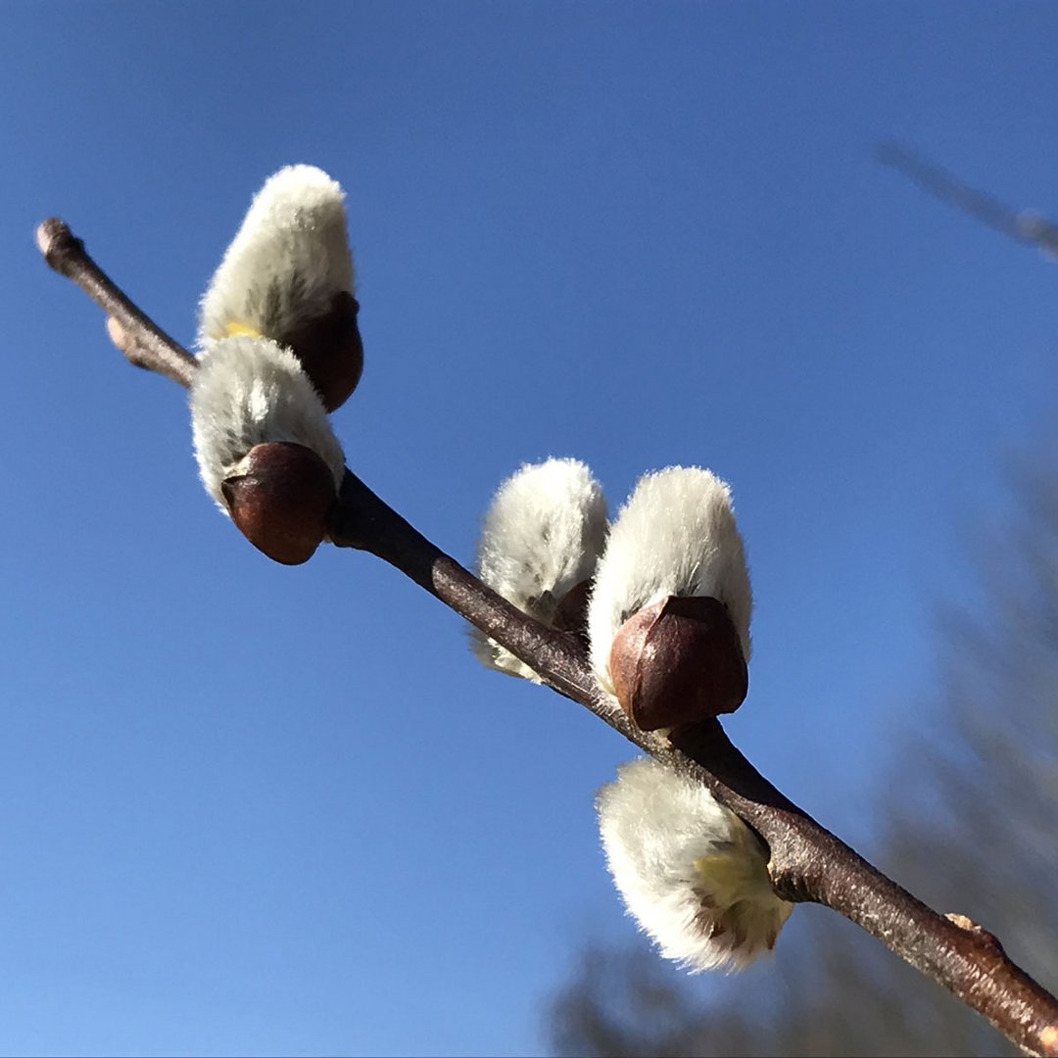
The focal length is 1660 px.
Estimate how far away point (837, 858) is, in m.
0.104
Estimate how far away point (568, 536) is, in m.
0.132
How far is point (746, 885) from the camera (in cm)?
11.8
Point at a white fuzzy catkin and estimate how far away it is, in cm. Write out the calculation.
Location: (669, 555)
Endpoints: (593, 665), (726, 486)
Size in pixels = sqrt((726 - 593)^2 + (665 - 486)^2) = 223 px
Actual size ≈ 1.6 cm
Depth = focal length * actual size / size in pixels = 1660 * 1.6 / 223 = 11.9 cm
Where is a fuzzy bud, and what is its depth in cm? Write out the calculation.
Location: (673, 602)
Endpoints: (666, 727), (677, 466)
Size in pixels = sqrt((677 - 666)^2 + (727 - 466)^2) = 261 px
Actual size ≈ 1.8 cm
Depth = focal length * actual size / size in pixels = 1660 * 1.8 / 261 = 11.4 cm
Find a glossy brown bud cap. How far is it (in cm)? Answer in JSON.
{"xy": [678, 663], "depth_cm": 11.1}
